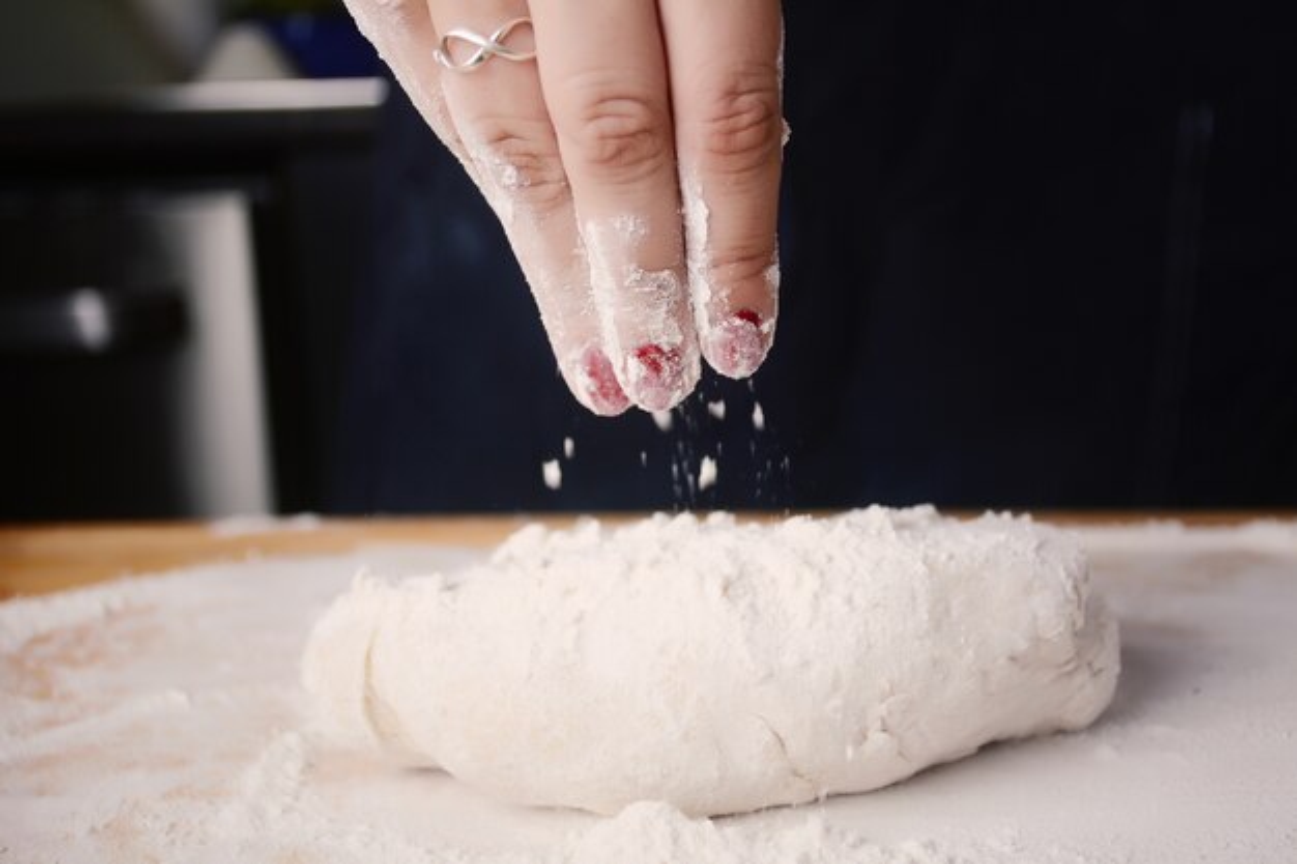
The Euclidean distance from the floured dough ball seen at x=719, y=657 to the silver ring seen at x=481, y=46 measures 11.9 cm.
Relative to the camera, the silver ring seen at x=481, y=46 sits at a depth of 38.0 cm.
Between the point at x=42, y=659 and the floured dough ball seen at x=719, y=657, the one more in the foreground is the floured dough ball seen at x=719, y=657.
Between the point at x=1163, y=680 and the point at x=686, y=94, the one more in the foreground is the point at x=686, y=94.
From the lens, the point at x=402, y=610 is about 40.5 cm away.
The straight-line distance between the point at x=402, y=610 and the point at x=686, y=94 is 11.3 cm.
Between the point at x=1163, y=680 and the point at x=42, y=659, the distance is 25.5 cm.
